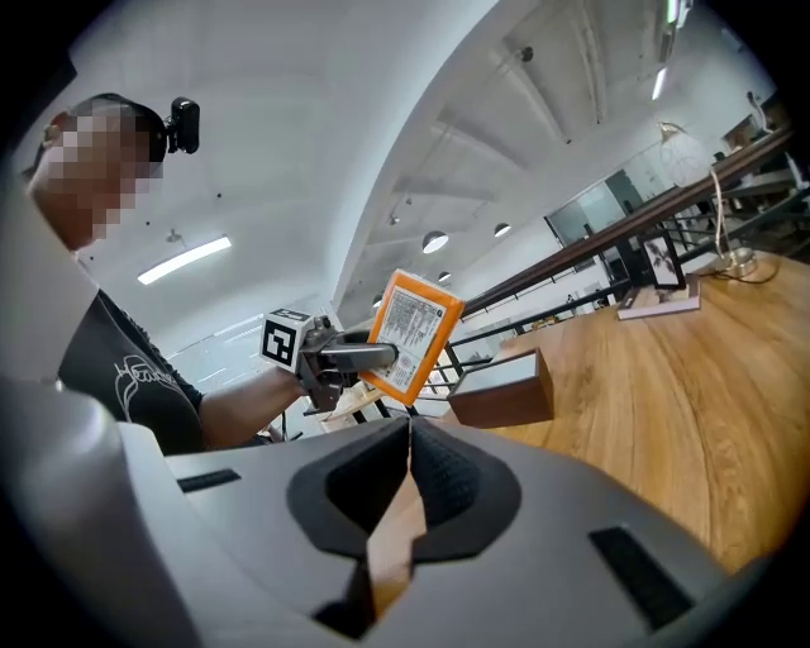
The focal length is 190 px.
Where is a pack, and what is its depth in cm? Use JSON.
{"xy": [413, 332], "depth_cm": 23.3}
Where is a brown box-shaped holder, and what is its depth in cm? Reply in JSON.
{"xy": [503, 391], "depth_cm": 32.6}
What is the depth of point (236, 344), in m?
2.423
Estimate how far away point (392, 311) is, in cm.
23.9
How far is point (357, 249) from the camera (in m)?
2.196
